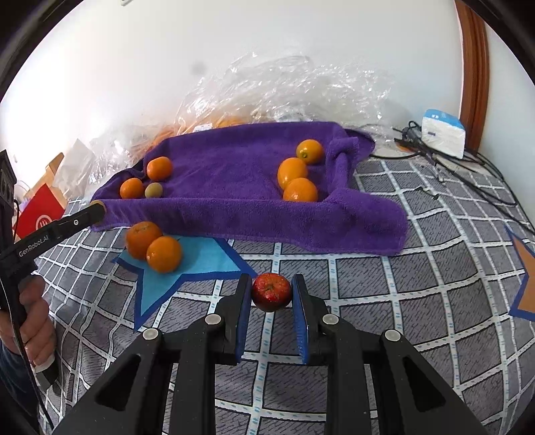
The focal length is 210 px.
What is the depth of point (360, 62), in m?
0.303
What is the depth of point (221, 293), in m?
0.146
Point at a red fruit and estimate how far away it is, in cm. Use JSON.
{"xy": [272, 289], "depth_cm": 10.8}
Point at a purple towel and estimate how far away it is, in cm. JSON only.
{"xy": [221, 191], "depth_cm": 23.4}
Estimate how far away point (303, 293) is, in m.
0.095
